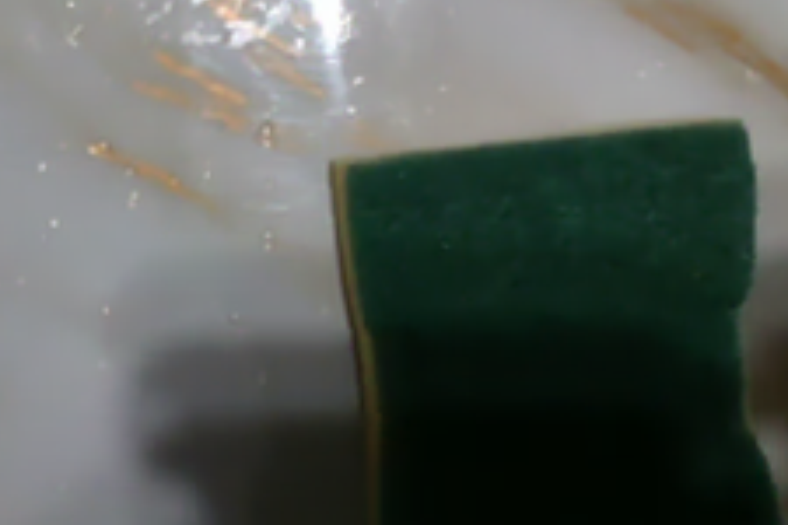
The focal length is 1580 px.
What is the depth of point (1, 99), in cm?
31.1
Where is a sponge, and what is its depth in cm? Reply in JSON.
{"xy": [548, 257], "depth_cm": 26.2}
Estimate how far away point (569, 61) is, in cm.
30.6
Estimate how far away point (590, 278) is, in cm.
26.1
